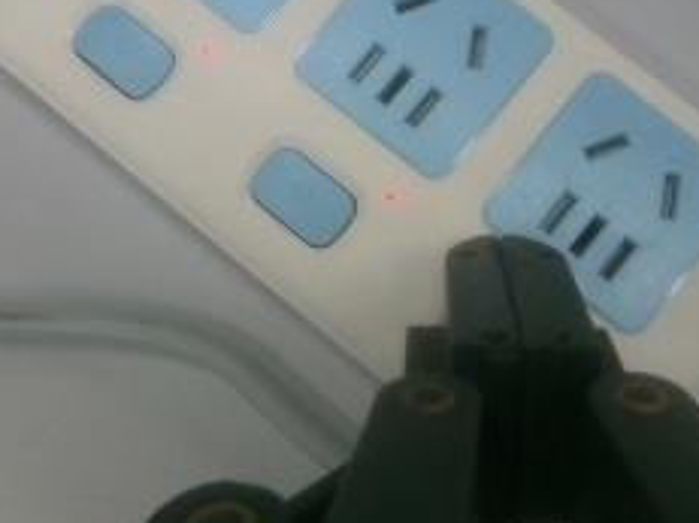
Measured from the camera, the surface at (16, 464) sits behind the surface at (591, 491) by 79 millimetres.
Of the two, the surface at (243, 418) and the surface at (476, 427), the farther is the surface at (243, 418).
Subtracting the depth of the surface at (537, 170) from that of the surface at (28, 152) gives 46 millimetres.
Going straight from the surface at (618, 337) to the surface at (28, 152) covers 131 millimetres.
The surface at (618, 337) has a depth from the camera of 106 millimetres.
